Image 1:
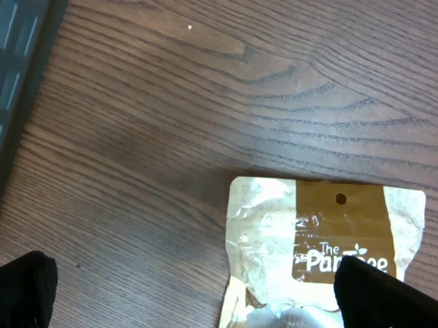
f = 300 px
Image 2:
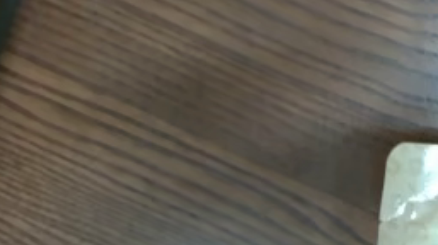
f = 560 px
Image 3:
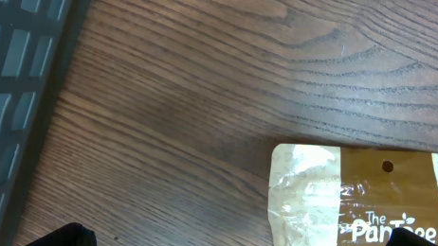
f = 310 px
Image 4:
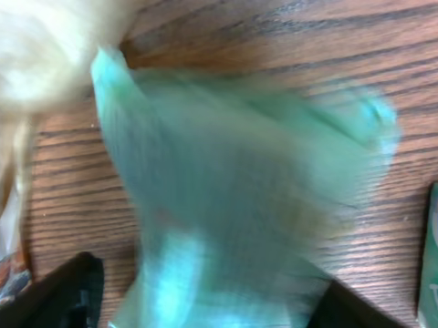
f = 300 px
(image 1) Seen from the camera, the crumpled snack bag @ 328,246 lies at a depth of 0.20 meters.
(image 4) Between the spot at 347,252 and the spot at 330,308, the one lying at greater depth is the spot at 347,252.
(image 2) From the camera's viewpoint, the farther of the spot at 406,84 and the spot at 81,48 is the spot at 81,48.
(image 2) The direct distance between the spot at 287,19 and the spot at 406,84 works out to 0.06 meters.
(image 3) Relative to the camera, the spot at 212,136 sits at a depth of 0.24 meters.
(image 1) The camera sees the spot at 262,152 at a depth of 0.23 meters.
